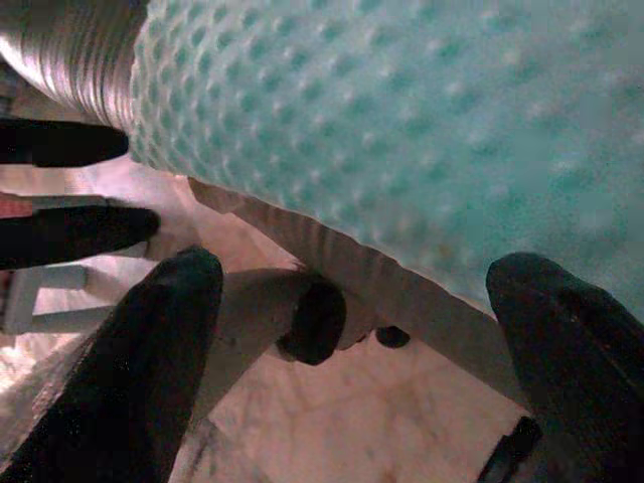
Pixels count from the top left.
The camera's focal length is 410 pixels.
i need the depth for the spot at column 64, row 88
Tell me briefly.
Roughly 0.49 metres.
What's the distance to the spot at column 274, row 169 from the camera position? Tell me briefly.
Close to 0.17 metres.
Using depth, how far is the spot at column 317, row 204 from the spot at column 310, row 102? Tell me briefly.
roughly 0.04 metres
Calculate the distance from the spot at column 274, row 169 to the spot at column 305, row 429. Tell me briefly.
0.84 metres or so.
The spot at column 317, row 204: more than 0.2 metres from the lens or not? Write 1 for yes and 0 for no.
0
Compare the spot at column 372, row 130 with the spot at column 603, row 316: which one is closer to the camera? Answer in a sentence.
The spot at column 603, row 316 is closer to the camera.
